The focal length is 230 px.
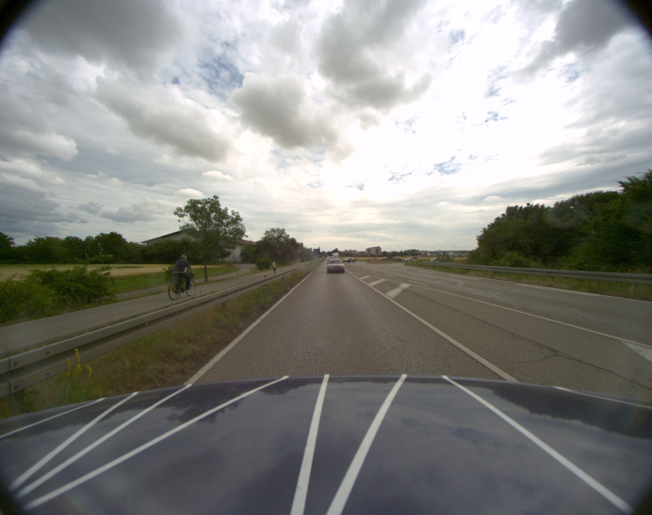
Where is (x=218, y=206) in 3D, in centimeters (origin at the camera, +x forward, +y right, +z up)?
(1704, -806, 396)

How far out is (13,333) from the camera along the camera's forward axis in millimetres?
5751

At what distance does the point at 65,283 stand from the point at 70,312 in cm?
111

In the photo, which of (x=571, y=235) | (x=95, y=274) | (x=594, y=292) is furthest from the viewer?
(x=571, y=235)

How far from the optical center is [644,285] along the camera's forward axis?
729 cm

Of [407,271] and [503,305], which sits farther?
[407,271]

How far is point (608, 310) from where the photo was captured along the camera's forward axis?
20.7ft

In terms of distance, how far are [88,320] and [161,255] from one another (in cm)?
5663

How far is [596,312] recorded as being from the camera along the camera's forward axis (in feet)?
20.0

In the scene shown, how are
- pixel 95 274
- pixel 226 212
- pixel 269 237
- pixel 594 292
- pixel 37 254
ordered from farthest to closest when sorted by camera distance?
pixel 37 254 > pixel 269 237 > pixel 226 212 > pixel 95 274 > pixel 594 292

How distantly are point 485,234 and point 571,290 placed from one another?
17.6 metres

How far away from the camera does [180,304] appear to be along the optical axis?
894cm

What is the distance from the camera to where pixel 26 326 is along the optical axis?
645cm

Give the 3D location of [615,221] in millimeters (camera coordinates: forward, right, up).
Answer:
(12703, 15982, 2134)

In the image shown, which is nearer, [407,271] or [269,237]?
[407,271]

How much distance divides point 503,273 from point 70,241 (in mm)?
82448

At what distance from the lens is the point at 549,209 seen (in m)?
32.9

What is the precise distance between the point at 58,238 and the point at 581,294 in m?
98.0

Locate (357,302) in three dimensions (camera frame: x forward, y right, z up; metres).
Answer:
(8.32, 1.11, -1.55)

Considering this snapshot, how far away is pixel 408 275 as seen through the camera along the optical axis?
18.2m

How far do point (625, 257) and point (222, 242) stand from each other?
25.0 meters

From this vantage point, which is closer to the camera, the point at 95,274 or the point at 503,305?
the point at 503,305

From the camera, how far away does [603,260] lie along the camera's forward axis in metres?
14.0
